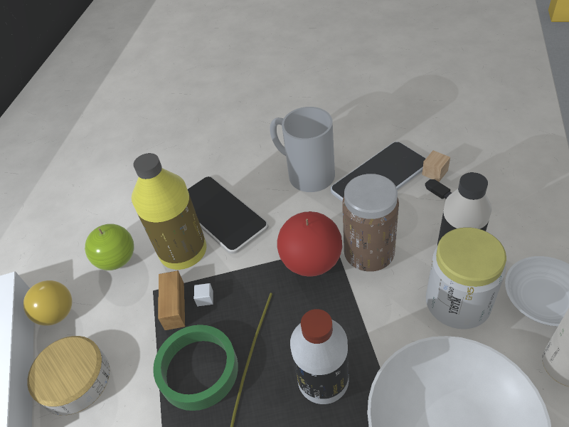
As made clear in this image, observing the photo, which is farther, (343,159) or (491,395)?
(343,159)

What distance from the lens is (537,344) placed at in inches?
23.70

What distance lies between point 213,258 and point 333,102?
36.6cm

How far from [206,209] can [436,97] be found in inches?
17.07

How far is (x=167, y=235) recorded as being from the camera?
66.7 cm

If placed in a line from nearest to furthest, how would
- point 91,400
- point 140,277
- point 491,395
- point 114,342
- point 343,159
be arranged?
point 491,395, point 91,400, point 114,342, point 140,277, point 343,159

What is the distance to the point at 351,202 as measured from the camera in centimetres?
60.8

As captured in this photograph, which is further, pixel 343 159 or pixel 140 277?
pixel 343 159

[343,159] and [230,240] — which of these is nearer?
[230,240]

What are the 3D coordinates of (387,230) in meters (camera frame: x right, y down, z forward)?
(0.122, 0.020, 0.627)

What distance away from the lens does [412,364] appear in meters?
0.58

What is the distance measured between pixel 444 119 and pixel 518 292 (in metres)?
0.33

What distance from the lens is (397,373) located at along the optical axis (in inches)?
22.60

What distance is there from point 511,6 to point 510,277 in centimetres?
66.5

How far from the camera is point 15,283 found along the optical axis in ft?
2.20

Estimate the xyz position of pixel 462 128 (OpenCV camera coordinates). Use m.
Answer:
(0.282, -0.135, 0.845)

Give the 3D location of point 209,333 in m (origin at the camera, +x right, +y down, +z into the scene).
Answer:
(-0.088, 0.141, 0.628)

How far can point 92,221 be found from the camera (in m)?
0.80

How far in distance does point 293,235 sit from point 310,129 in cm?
20.5

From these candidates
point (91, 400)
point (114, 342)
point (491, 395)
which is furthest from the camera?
point (114, 342)

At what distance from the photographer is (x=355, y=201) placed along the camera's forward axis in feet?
2.00

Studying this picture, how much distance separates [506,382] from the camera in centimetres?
55.6

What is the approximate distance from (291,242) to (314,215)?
0.05m
